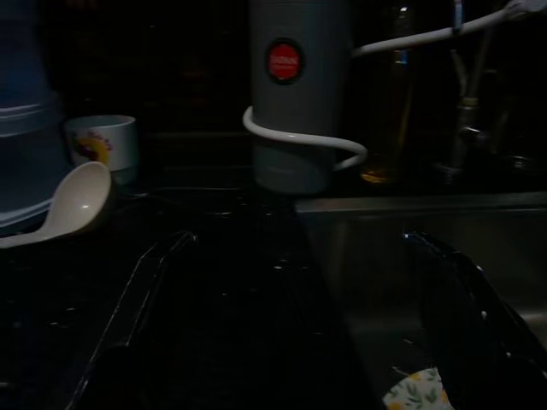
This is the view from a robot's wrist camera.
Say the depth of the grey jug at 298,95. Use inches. approximately 15.4 in
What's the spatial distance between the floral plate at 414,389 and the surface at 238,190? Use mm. approximately 316 mm
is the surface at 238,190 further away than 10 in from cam yes
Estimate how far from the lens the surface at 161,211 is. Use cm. approximately 39.8 cm
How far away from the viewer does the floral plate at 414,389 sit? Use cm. approximately 39.2 cm
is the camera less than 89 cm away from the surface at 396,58 yes
